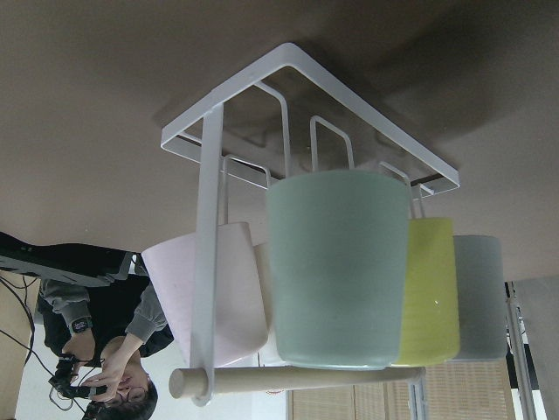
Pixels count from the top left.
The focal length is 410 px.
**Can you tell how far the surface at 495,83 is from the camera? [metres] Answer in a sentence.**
The distance from the camera to the surface at 495,83 is 0.250 metres.

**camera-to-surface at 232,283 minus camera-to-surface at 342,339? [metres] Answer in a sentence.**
Taking the surface at 342,339 as the reference, the surface at 232,283 is farther away by 0.084 metres.

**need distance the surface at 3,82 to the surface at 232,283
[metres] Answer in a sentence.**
The distance from the surface at 3,82 to the surface at 232,283 is 0.189 metres.

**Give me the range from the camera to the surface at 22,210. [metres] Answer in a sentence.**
From the viewpoint of this photo, the surface at 22,210 is 0.458 metres away.

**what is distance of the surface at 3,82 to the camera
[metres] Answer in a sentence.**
The surface at 3,82 is at a depth of 0.249 metres.

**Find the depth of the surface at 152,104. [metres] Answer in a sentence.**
From the lens, the surface at 152,104 is about 0.272 metres away.

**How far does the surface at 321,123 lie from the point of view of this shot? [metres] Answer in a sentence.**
The surface at 321,123 has a depth from the camera of 0.269 metres.

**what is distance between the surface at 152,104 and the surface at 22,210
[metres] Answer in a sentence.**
The actual distance between the surface at 152,104 and the surface at 22,210 is close to 0.286 metres.

